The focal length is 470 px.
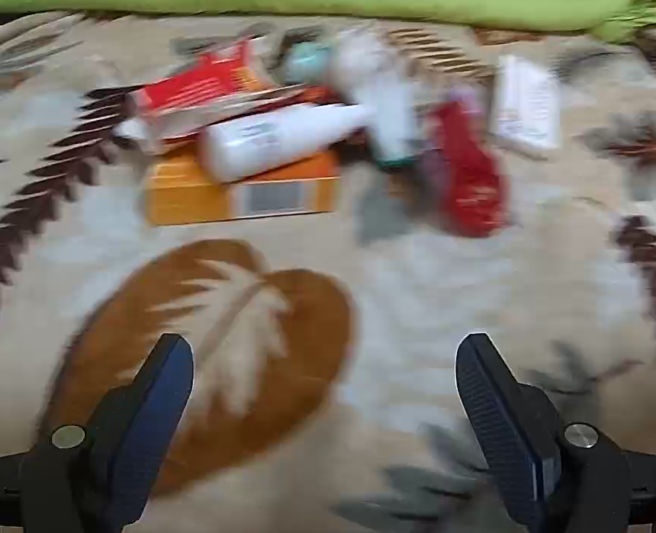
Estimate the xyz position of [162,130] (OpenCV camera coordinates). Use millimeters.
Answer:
(-85, -68, 222)

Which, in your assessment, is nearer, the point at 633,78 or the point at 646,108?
the point at 646,108

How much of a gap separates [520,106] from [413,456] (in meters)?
0.291

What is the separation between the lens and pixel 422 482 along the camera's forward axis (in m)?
0.166

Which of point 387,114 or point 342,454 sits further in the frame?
point 387,114

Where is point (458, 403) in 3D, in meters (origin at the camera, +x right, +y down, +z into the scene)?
(0.055, 0.059, 0.190)

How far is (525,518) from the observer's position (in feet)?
0.230

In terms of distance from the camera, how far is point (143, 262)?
222 millimetres

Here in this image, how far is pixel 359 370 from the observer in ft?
0.648

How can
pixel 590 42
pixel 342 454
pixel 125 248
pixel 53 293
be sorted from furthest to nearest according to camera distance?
pixel 590 42
pixel 125 248
pixel 53 293
pixel 342 454

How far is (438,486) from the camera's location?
0.166m

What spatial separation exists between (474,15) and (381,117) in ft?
1.054

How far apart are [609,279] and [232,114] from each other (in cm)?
23.7

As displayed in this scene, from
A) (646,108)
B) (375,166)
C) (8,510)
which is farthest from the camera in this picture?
(646,108)

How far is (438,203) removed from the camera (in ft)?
0.924

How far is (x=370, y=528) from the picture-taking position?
153 mm

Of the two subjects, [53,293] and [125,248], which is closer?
[53,293]

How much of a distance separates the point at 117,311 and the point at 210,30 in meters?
0.337

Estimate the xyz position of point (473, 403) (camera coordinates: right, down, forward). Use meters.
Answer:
(0.034, 0.033, 0.105)

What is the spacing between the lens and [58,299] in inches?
7.71

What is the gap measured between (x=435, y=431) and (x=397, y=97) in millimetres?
210

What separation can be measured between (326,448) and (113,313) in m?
0.111

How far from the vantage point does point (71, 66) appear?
0.307m
